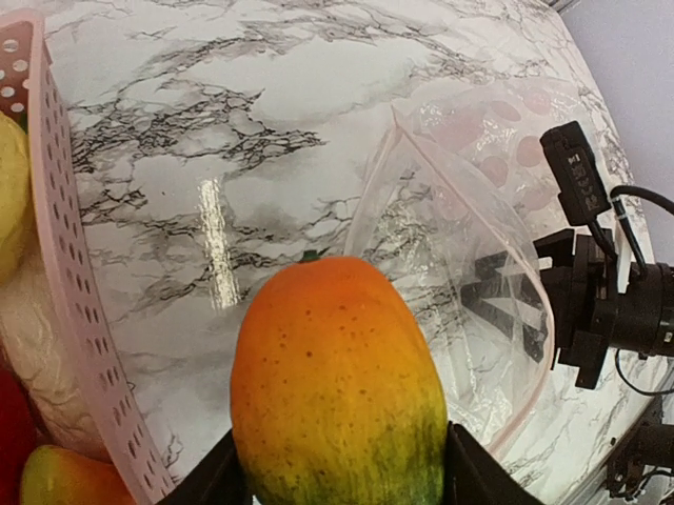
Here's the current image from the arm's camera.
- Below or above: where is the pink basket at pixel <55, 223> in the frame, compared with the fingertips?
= above
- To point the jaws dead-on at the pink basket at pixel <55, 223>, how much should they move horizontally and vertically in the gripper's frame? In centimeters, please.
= 10.8 left / 5.7 up
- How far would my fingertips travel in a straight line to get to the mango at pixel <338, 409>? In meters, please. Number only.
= 0.032
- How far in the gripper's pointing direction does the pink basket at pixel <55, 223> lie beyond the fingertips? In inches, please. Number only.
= 1.3
